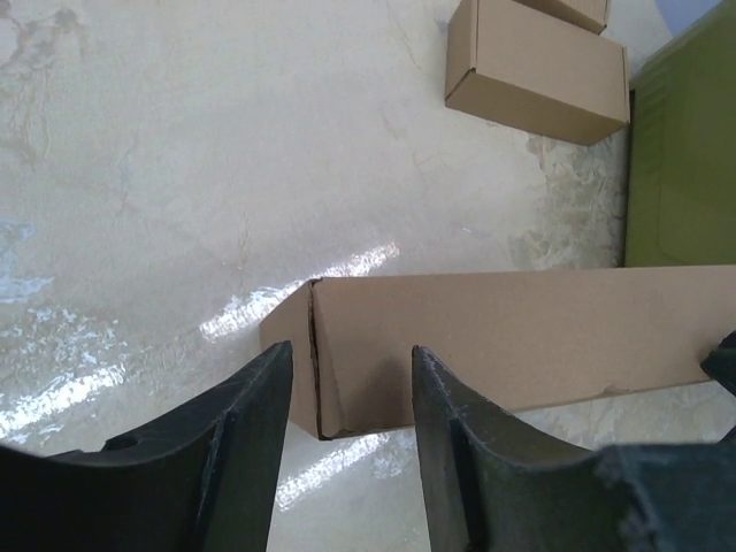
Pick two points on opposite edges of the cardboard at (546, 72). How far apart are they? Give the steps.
Actual size ≈ 19.0 cm
Opposite edges: (447, 45), (629, 96)
Size in pixels = √((629 − 447)² + (96 − 45)²) = 189 px
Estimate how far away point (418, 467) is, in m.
0.360
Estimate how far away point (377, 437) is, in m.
0.353
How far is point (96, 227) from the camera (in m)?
0.312
